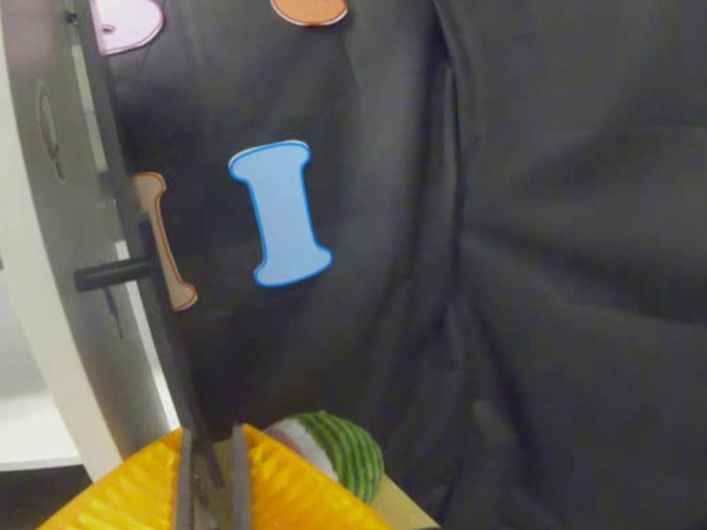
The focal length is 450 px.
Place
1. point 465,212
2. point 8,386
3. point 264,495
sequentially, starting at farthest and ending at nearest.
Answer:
1. point 465,212
2. point 8,386
3. point 264,495

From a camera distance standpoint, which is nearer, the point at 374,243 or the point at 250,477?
the point at 250,477

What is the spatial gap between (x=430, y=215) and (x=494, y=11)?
33.1 cm

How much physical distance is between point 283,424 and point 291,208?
0.338 metres

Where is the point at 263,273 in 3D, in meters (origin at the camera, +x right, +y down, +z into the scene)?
(-0.128, 0.015, 0.612)

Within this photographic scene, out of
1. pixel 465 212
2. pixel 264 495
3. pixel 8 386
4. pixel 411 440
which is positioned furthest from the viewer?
pixel 411 440

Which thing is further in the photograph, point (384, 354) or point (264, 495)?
point (384, 354)

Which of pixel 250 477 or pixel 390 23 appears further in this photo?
pixel 390 23

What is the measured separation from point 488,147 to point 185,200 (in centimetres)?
42.1

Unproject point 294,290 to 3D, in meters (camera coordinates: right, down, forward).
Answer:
(-0.086, 0.042, 0.633)

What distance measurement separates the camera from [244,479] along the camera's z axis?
95 mm

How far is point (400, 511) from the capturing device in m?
0.481

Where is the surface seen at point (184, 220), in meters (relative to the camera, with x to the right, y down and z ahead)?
(-0.232, -0.070, 0.566)

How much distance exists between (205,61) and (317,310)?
44.5 cm

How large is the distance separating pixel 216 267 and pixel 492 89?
18.38 inches

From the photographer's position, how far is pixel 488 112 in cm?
51.8

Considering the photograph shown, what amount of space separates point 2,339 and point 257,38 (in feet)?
1.945

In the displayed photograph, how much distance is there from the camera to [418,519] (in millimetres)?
472

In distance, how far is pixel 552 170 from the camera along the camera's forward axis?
485mm

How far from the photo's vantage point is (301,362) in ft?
2.167

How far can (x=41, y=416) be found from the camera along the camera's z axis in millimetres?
333

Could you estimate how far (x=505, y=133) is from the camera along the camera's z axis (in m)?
0.514

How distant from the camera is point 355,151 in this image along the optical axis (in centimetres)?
58.3
